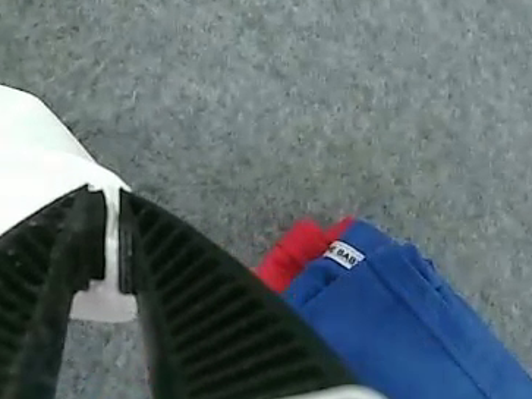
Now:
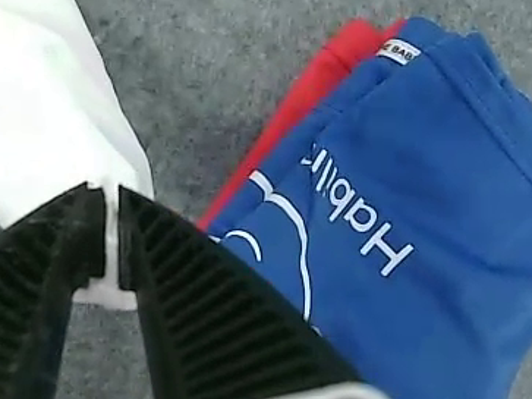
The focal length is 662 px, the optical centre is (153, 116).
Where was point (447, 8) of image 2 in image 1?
[393, 199]
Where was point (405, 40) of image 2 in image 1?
[349, 243]
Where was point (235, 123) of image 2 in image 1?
hidden
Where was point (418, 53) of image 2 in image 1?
[361, 258]
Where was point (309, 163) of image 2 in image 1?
hidden
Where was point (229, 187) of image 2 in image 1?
hidden
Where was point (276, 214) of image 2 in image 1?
out of view
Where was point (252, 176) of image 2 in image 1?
hidden
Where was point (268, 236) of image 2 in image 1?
out of view
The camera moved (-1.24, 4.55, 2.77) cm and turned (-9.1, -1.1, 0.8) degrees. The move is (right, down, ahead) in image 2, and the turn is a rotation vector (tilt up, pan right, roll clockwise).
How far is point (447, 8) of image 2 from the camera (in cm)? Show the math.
Match in image 1: (393, 199)
Lens distortion: small
Without the rotation = (393, 199) rotated by (9.1, 1.1, -0.8) degrees = (406, 90)
Parallax in y = 90 - 8 = 82 px
Pixels from centre = 90 - 116 = -26 px
Depth = (focal length * move down - pixels from centre * move ahead) / parallax = (662 * 4.55 - (-26) * 2.77) / 82 = (3012.1 - (-72.02)) / 82 = 3084.12 / 82 = 37.6 cm
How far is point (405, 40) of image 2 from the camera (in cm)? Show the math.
Match in image 1: (349, 243)
Lens distortion: small
Without the rotation = (349, 243) rotated by (9.1, 1.1, -0.8) degrees = (360, 134)
Parallax in y = 134 - 40 = 94 px
Pixels from centre = 134 - 116 = 18 px
Depth = (focal length * move down - pixels from centre * move ahead) / parallax = (662 * 4.55 - 18 * 2.77) / 94 = (3012.1 - 49.86) / 94 = 2962.24 / 94 = 31.5 cm
